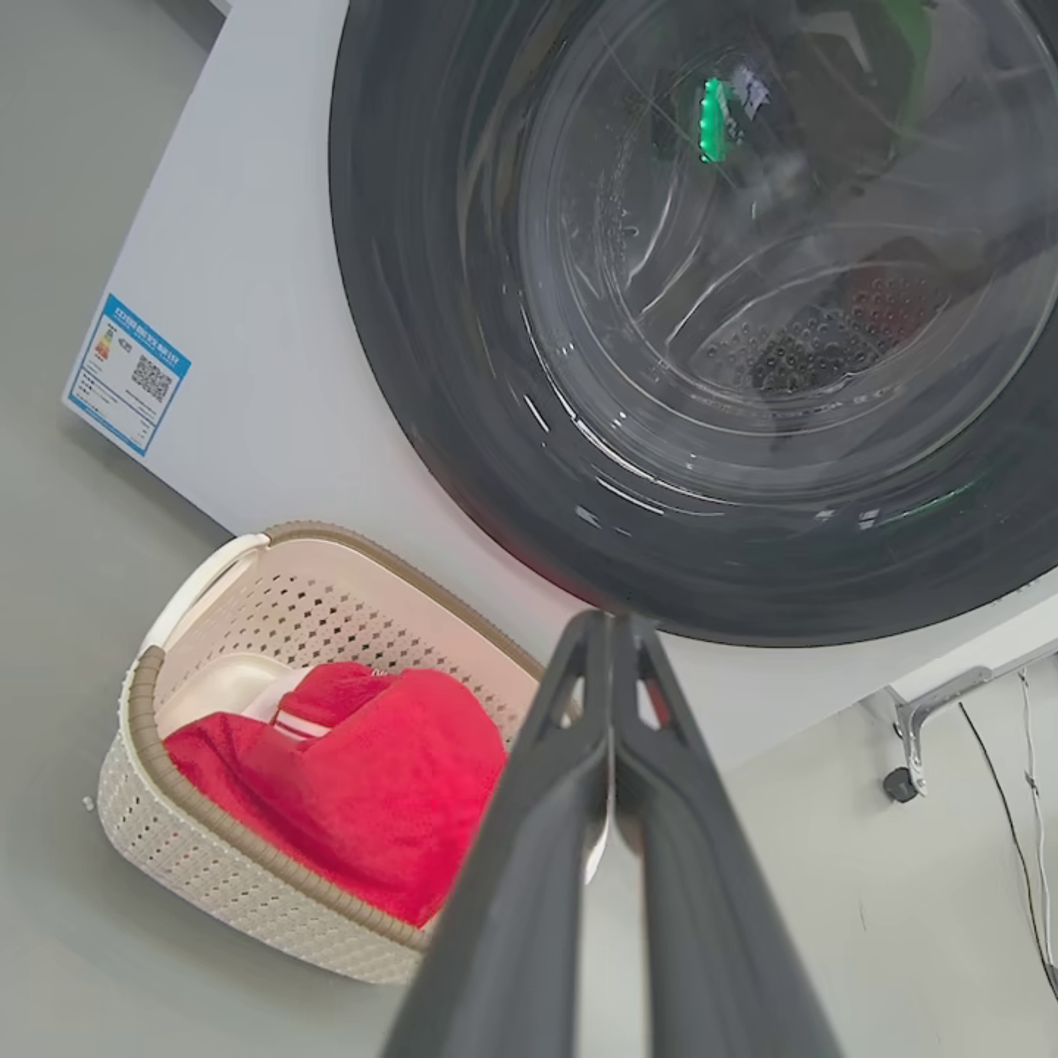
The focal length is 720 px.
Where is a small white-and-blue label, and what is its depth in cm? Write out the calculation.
Location: (127, 379)
Edge pixels: (83, 353), (172, 398)
Span in pixels = sqrt((172 - 83)**2 + (398 - 353)**2) = 100 px
Real span ~ 6.7 cm
Depth = focal length * real span / span in pixels = 720 * 6.7 / 100 = 48.2 cm
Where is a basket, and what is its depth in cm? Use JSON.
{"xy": [303, 597], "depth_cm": 46.8}
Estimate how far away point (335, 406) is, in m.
0.451
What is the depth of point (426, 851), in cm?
41.6
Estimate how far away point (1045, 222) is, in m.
0.355
